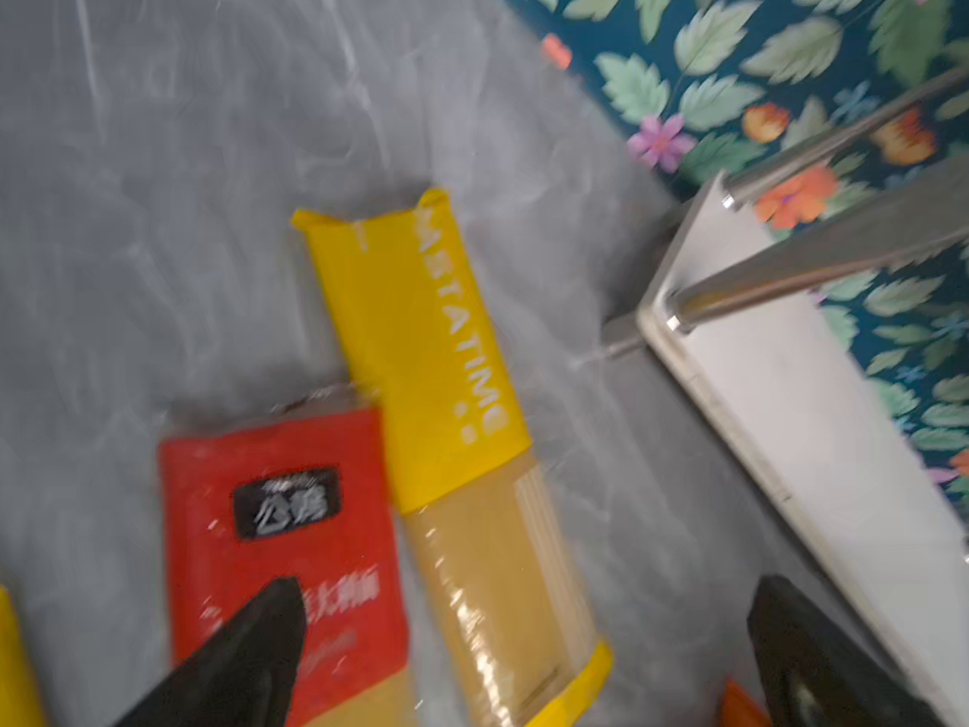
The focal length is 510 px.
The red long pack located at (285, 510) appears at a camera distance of 20.6 cm.
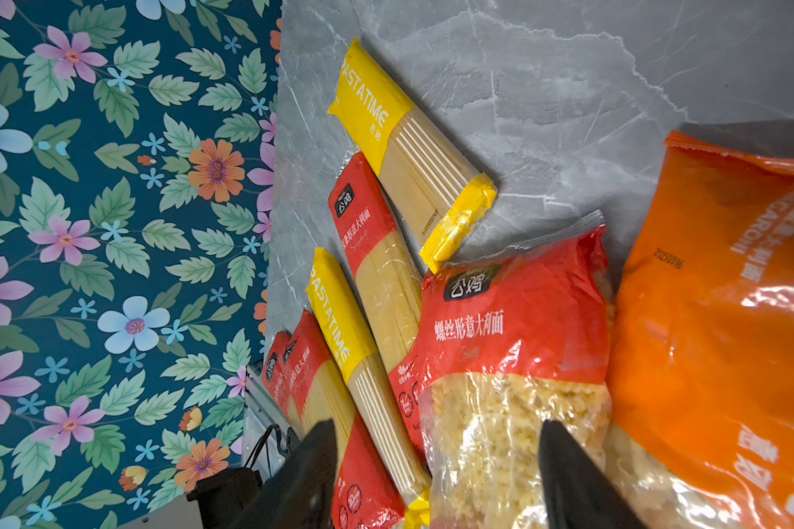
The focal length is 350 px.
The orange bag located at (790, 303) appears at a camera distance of 12.9 cm.
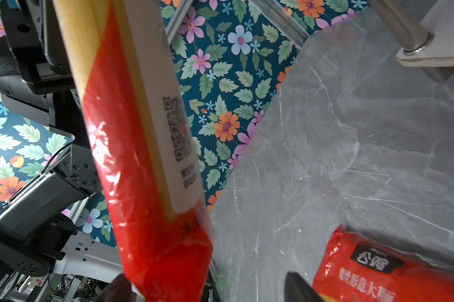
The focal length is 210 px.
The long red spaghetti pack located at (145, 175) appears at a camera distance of 7.3 cm.
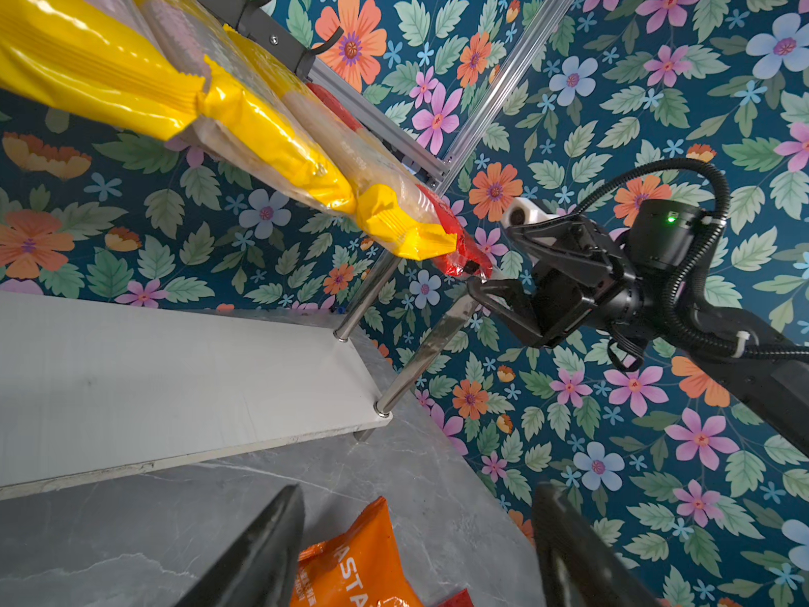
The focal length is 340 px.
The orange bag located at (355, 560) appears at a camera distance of 35.4 cm.
